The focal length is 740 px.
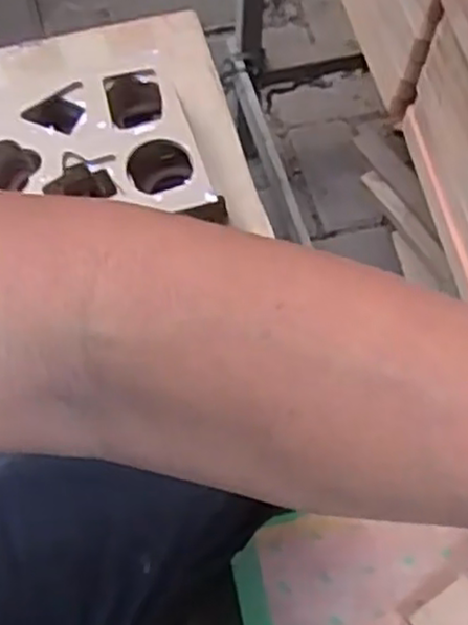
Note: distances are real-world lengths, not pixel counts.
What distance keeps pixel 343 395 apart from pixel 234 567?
0.52 meters

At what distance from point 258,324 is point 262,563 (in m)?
0.53

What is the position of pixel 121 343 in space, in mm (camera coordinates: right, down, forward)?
(-29, 9, 196)

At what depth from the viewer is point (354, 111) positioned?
1239 mm

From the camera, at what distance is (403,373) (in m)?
0.20

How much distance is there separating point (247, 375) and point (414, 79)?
11.81 inches

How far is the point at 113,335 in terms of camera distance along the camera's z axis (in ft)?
0.64

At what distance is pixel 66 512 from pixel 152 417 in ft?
0.91

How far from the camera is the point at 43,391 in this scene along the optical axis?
0.666 feet

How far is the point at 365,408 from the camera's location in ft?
0.64

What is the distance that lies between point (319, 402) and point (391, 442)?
0.02m

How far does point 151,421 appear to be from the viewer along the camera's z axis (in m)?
0.21

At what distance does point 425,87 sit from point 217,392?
0.976 ft

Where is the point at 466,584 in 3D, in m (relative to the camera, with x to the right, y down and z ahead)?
(0.218, 0.256, 0.659)

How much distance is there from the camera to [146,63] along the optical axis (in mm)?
672

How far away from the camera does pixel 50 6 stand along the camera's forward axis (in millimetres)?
1423

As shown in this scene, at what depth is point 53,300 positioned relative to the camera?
0.19 m

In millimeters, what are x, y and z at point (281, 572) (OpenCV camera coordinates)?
(45, 246, 669)
